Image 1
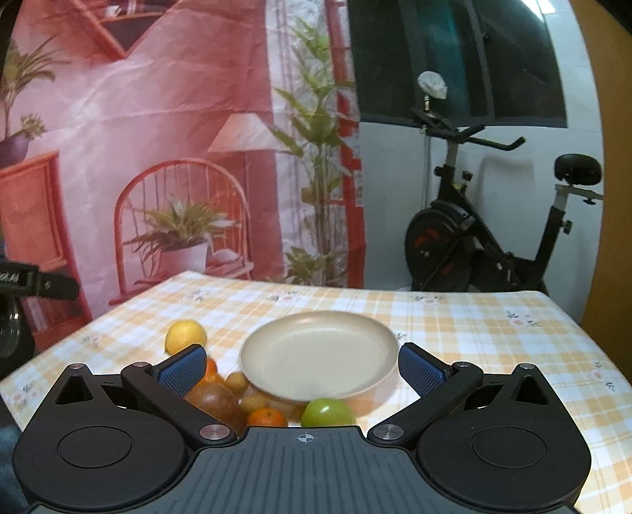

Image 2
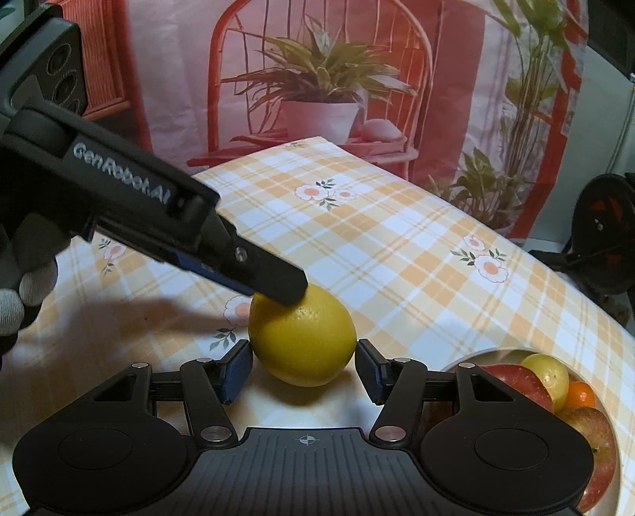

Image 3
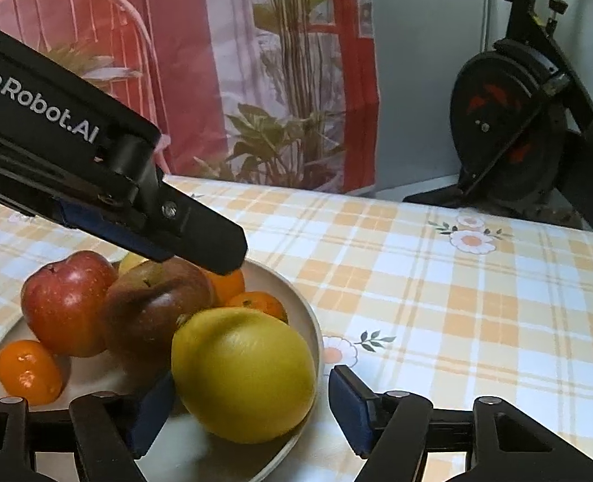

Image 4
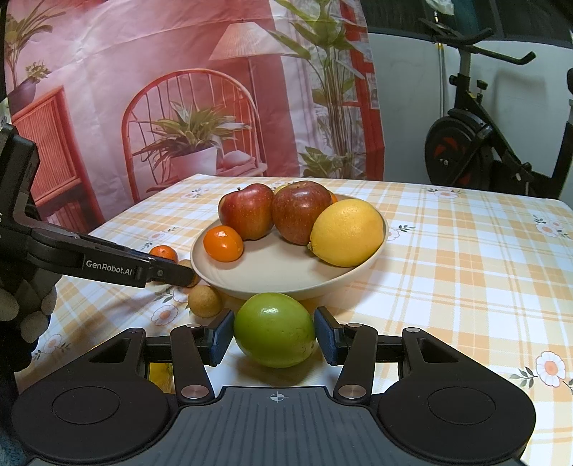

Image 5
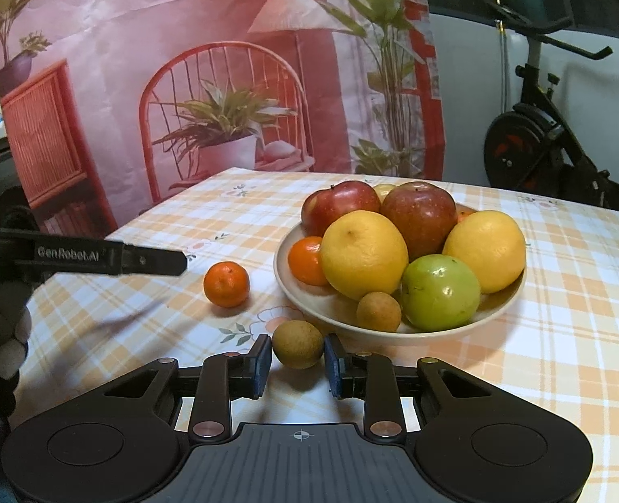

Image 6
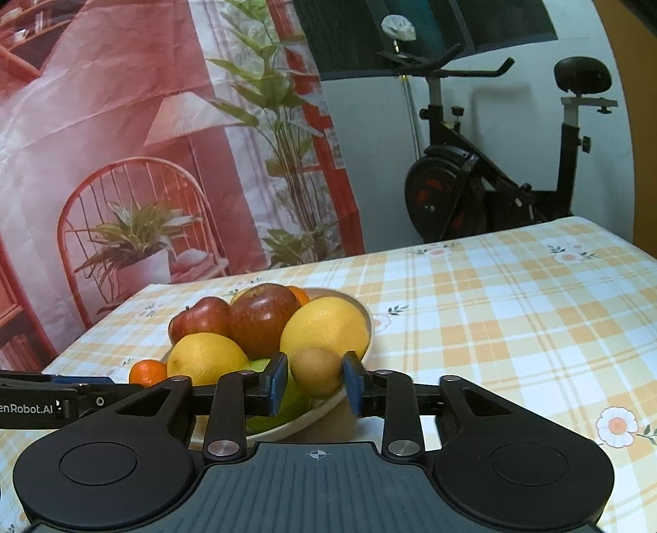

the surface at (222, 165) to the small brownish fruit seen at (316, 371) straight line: 0.75 metres
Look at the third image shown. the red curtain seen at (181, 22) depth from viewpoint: 0.65 metres
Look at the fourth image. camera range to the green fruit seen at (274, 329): 0.12 metres
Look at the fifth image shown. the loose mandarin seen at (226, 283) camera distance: 0.22 metres
